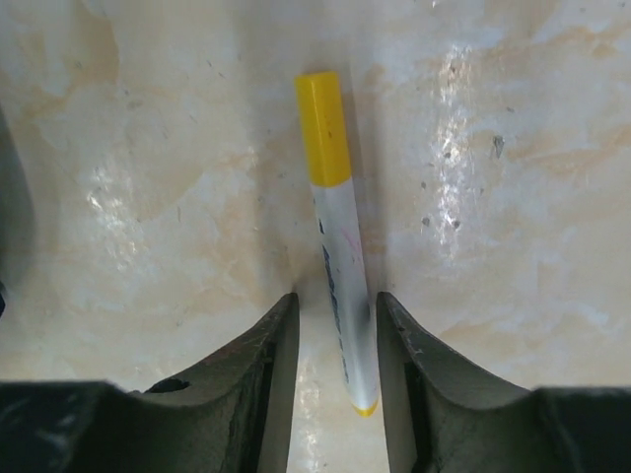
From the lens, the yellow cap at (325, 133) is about 11.7 centimeters away.
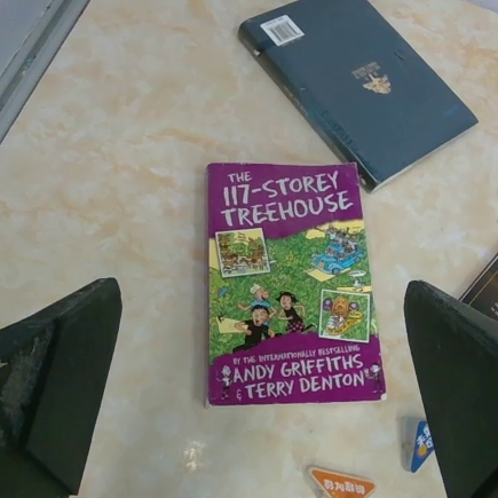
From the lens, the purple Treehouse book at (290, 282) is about 38.6 centimeters away.
